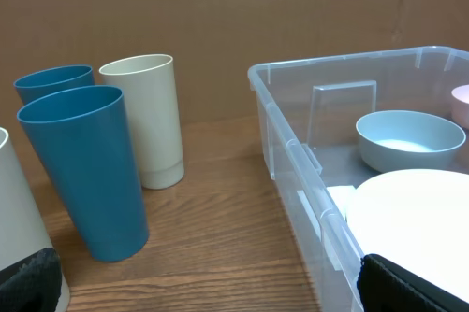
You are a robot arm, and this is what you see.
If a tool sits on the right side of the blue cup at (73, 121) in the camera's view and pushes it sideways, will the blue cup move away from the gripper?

yes

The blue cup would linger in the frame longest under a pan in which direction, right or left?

left

